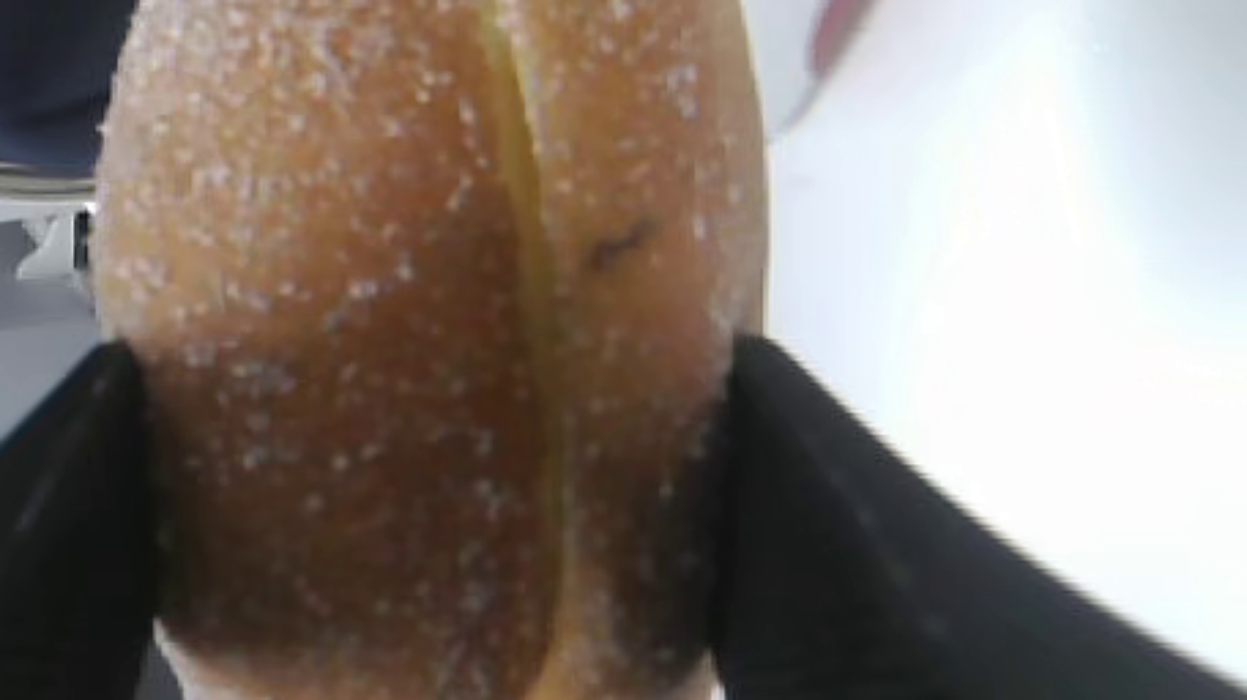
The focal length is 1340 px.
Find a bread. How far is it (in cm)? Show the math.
Position in the image: (433, 187)
Edge pixels: (149, 370), (729, 352)
Size in the image = sqrt((729 - 149)**2 + (370 - 352)**2) = 580 px
Actual size ~ 4.6 cm
Distance from the camera = focal length * actual size / size in the image = 1340 * 4.6 / 580 = 10.6 cm
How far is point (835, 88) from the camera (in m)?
0.266
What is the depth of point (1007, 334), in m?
0.240
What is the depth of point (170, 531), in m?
0.110
